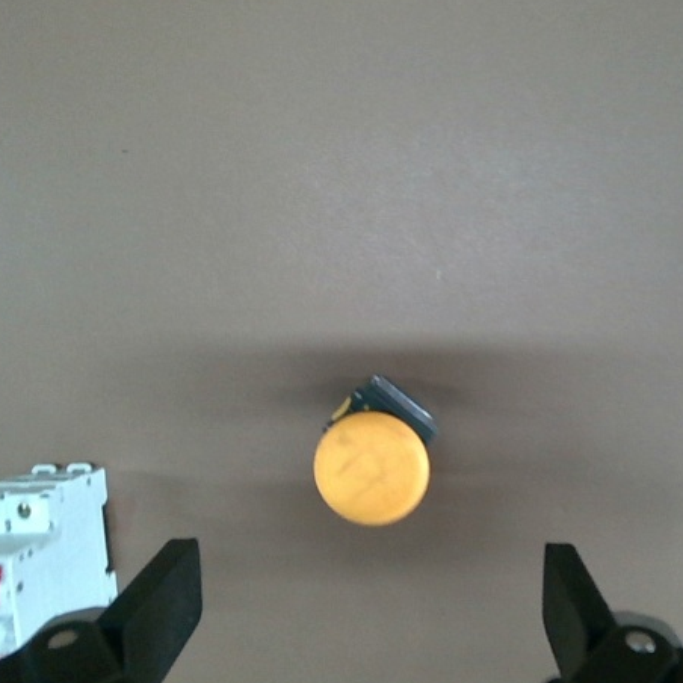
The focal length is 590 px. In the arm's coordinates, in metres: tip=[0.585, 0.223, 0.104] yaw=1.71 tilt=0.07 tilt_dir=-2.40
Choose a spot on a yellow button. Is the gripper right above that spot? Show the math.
Yellow button: pixel (370, 467)
Spot straight below the gripper: (387, 516)
Gap right in the image ≈ -0.005 m
Gap up in the image ≈ 0.017 m
Image right, in the arm's axes = (cos(yaw), sin(yaw)) = (cos(1.71), sin(1.71)) = (-0.139, 0.990)
Image up, in the arm's axes = (-sin(yaw), cos(yaw)) = (-0.990, -0.139)
Move = gap right × image right + gap up × image up = -0.005 × (-0.139, 0.990) + 0.017 × (-0.990, -0.139) = (-0.016, -0.007) m
Goal = tip + move = (0.585, 0.223) + (-0.016, -0.007) = (0.569, 0.216) m
Distance to move = √((-0.016)² + (-0.007)²) = 0.017 m
Lined up (within 0.02 m)? 0.017 < 0.02, so yes
